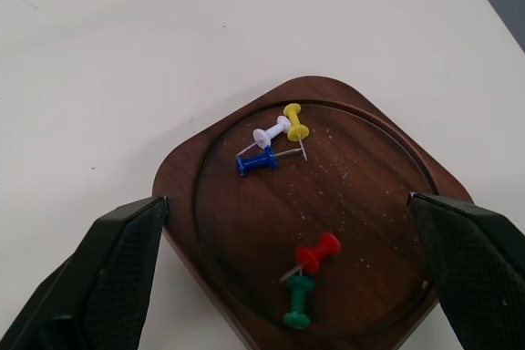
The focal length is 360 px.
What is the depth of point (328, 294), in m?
0.105
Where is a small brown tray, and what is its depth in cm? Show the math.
Position in the image: (235, 228)
Edges: (205, 130), (417, 325)
Span in pixels = sqrt((417 - 205)^2 + (325 - 130)^2) = 288 px
Physical span ≈ 9.2 cm
Distance from the camera = focal length * physical span / span in pixels = 360 * 9.2 / 288 = 11.5 cm
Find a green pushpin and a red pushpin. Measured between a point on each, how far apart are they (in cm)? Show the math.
Green pushpin: pixel (300, 285), depth ≈ 10.4 cm
Red pushpin: pixel (308, 256), depth ≈ 10.8 cm
Difference in the image plane ≈ 0.8 cm
Depth difference = 10.8 - 10.4 = 0.4 cm
Straight-line distance = sqrt(difference in the image plane^2 + depth difference^2) = sqrt(0.8^2 + 0.4^2) = 0.9 cm
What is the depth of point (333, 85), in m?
0.147
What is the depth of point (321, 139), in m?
0.135
